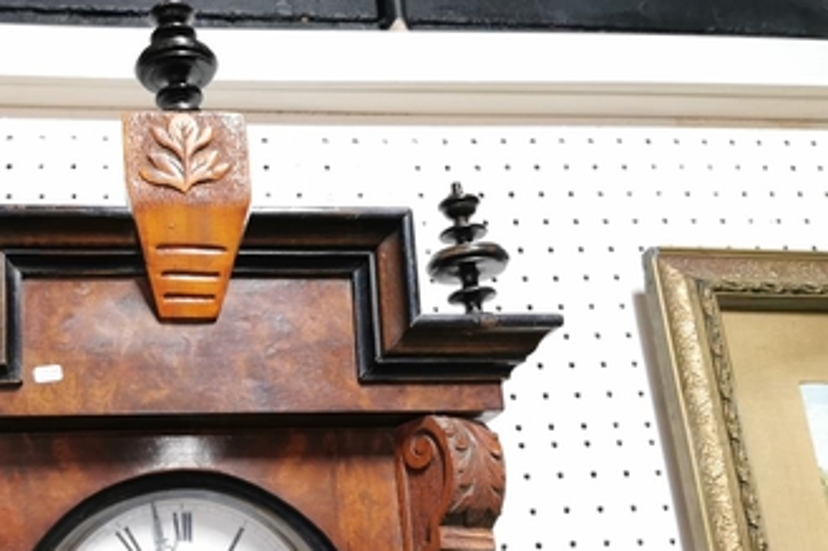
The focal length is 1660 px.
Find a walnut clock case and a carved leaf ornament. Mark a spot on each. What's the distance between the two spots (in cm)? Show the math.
Walnut clock case: at (179, 522), depth ≈ 92.9 cm
Carved leaf ornament: at (182, 157), depth ≈ 93.0 cm
Gap across the image ≈ 20.4 cm
Depth gap = 93.0 - 92.9 = 0.1 cm
Total distance = sqrt(gap across the image^2 + depth gap^2) = sqrt(20.4^2 + 0.1^2) = 20.4 cm
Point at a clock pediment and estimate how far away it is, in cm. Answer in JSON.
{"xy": [104, 328], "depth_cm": 92.9}
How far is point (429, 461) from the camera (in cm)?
92.2
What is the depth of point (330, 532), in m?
0.92
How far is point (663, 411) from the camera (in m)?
1.17
